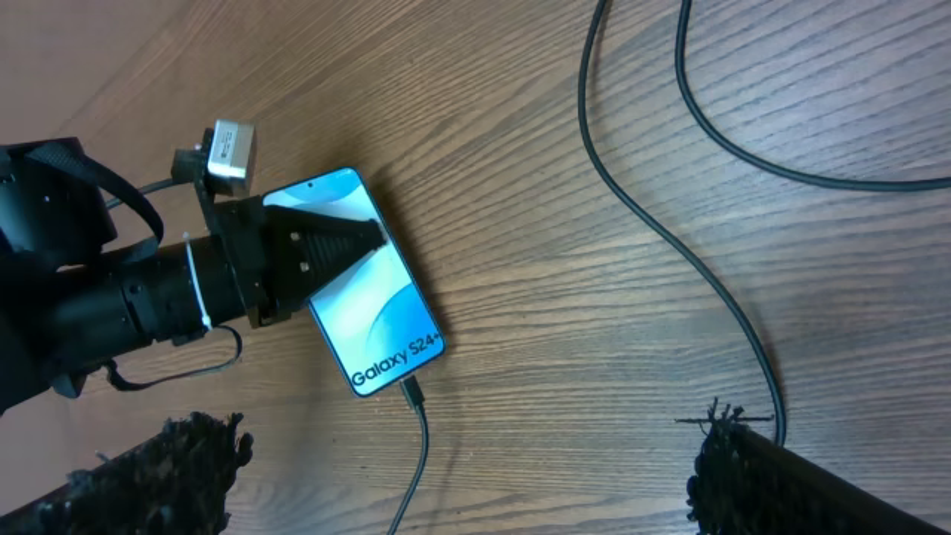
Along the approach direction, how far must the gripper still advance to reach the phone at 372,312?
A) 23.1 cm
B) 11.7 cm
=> A
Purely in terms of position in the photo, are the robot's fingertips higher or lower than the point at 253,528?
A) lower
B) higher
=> B
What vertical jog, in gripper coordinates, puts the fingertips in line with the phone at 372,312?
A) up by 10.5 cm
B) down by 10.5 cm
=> B
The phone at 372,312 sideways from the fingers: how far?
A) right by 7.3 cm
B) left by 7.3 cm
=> B
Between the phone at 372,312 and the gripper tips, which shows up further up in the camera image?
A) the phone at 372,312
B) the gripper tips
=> A
